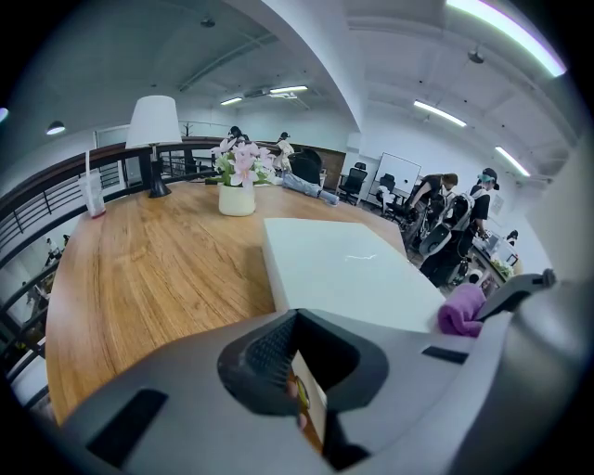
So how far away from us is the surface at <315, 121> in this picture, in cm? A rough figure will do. about 358 cm
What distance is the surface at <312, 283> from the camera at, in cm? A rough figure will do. about 15 cm
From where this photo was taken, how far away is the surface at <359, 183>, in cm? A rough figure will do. about 337 cm
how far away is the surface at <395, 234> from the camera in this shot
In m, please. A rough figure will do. about 0.49 m
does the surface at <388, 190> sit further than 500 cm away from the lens no
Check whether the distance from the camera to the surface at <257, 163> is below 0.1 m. no
